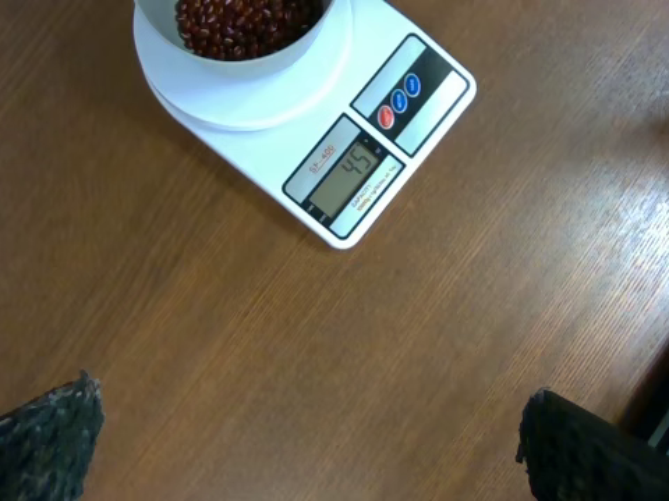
1. Verify: the spot at pixel <487, 331> has smaller depth from the camera than the spot at pixel <239, 64>.
No.
2. Find the distance between the spot at pixel <385, 405> and the camera. Give it in millimeters.
312 mm.
3. Work out how far the spot at pixel <606, 61> is from the camera's viewpoint. Give it in millimeters.
335 mm.
